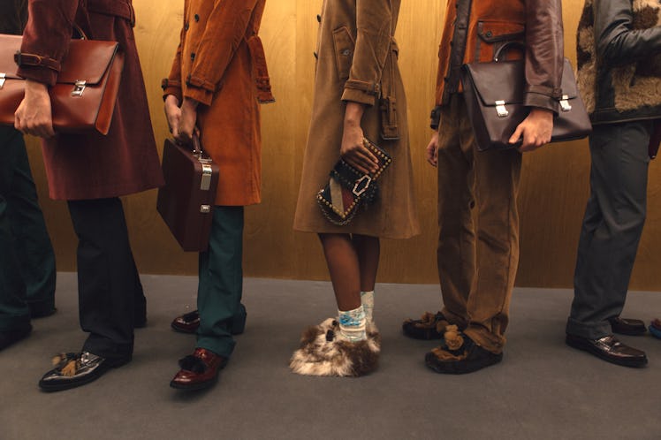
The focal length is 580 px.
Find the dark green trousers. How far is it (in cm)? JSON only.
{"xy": [222, 282], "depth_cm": 187.9}
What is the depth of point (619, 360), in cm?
197.8
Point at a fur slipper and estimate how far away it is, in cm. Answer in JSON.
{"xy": [336, 352], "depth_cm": 188.3}
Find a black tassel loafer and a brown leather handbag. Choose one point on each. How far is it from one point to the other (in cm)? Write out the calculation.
Black tassel loafer: pixel (77, 370), depth ≈ 179.2 cm
Brown leather handbag: pixel (508, 102), depth ≈ 171.0 cm
Gap across the image ≈ 153.1 cm
Depth gap = 179.2 − 171.0 = 8.2 cm
Total distance = √(gap across the image² + depth gap²) = √(153.1² + 8.2²) = 153.3 cm
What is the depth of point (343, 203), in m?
1.77
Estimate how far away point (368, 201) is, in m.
1.78
